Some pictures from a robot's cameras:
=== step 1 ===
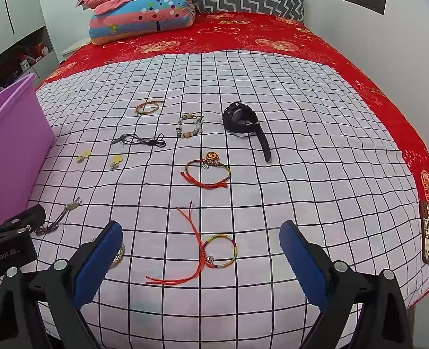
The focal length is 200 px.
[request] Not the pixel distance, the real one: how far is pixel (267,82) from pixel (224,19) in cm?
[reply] approx. 106 centimeters
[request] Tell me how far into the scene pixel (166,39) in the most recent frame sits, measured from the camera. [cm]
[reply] approx. 83 centimeters
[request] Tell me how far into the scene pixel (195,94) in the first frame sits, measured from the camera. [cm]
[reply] approx. 47 centimeters
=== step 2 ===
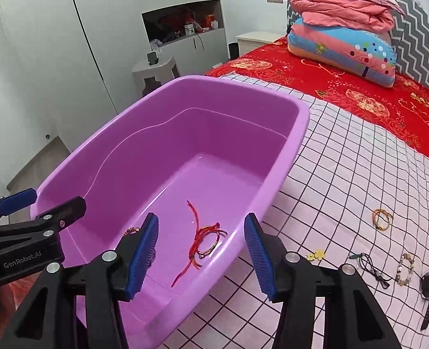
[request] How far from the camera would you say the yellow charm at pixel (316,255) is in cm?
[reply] approx. 29 centimeters
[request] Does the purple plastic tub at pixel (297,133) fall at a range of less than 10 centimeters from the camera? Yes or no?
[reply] no
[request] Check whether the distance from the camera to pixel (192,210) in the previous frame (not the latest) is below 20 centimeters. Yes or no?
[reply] no
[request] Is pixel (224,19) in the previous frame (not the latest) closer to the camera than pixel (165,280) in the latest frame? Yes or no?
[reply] no
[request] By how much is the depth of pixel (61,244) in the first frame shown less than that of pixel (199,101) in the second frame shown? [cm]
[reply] 13 centimeters
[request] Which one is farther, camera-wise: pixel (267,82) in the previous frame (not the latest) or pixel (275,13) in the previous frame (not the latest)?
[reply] pixel (275,13) in the previous frame (not the latest)
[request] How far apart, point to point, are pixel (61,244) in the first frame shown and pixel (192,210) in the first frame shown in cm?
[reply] approx. 23 centimeters
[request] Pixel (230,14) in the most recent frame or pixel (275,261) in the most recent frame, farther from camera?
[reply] pixel (230,14) in the most recent frame
